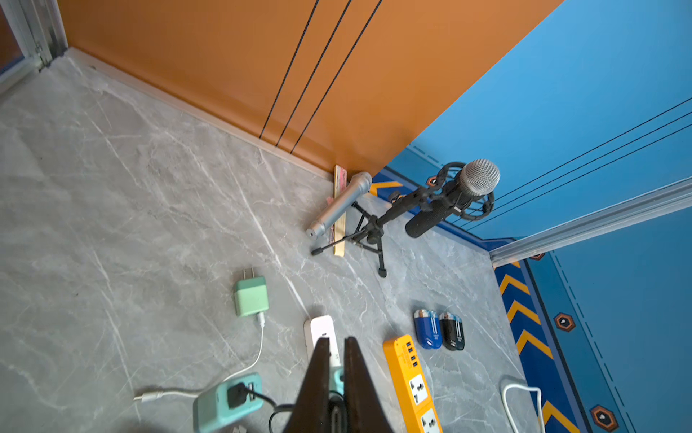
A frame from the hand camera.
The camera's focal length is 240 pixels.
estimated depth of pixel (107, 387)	0.252 metres.
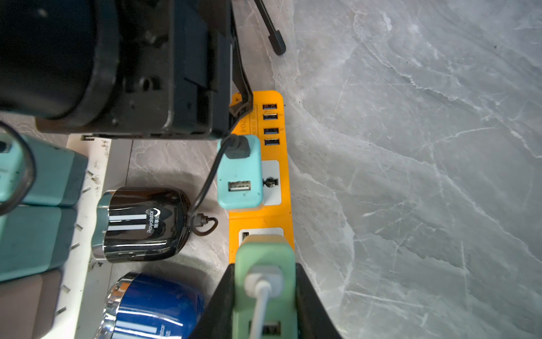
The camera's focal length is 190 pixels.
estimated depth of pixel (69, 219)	0.148 metres.
